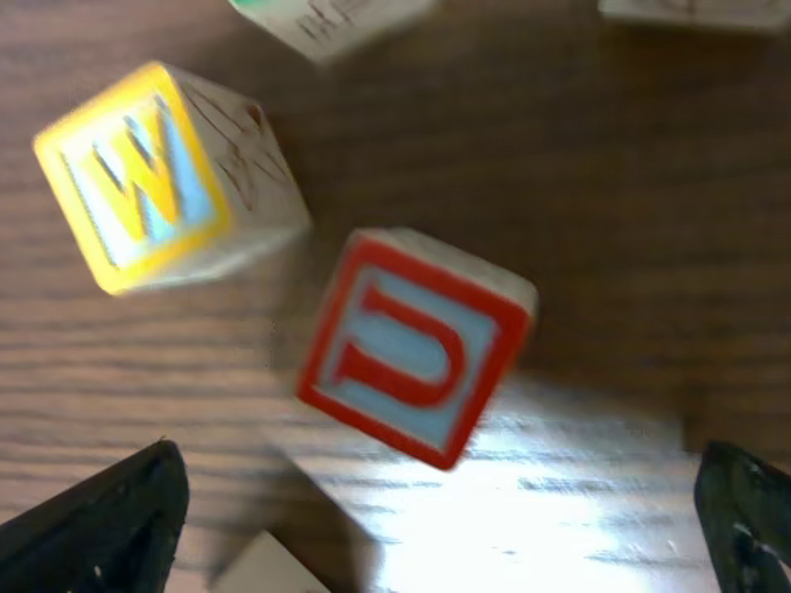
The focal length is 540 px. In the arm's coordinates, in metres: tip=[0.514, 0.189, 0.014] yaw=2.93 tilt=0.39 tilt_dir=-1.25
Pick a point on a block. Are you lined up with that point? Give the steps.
Block: pixel (165, 167)
Spot straight below the gripper: (454, 445)
Error right in the image ≈ -0.044 m
Error up in the image ≈ 0.056 m
Image right, in the arm's axes = (cos(yaw), sin(yaw)) = (cos(2.93), sin(2.93)) = (-0.978, 0.210)
Image up, in the arm's axes = (-sin(yaw), cos(yaw)) = (-0.210, -0.978)
Move = error right · image right + error up · image up = -0.044 · (-0.978, 0.210) + 0.056 · (-0.210, -0.978) = (0.031, -0.064) m
Target = tip + move = (0.514, 0.189) + (0.031, -0.064) = (0.545, 0.125) m
Distance to move = √(0.031² + (-0.064)²) = 0.071 m
Lined up (within 0.02 m)? 0.071 ≥ 0.02, so no
